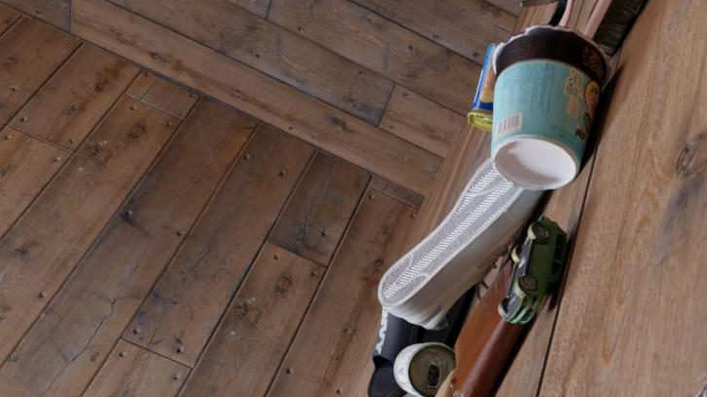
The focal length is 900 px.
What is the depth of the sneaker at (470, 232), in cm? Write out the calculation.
Edges: (514, 185), (396, 317)
Real span parallel to the image plane ~ 18.5 cm
Apparent span = sqrt((514 - 396)**2 + (317 - 185)**2) = 177 px
Distance from the camera = focal length * real span / apparent span = 900 * 18.5 / 177 = 94.1 cm
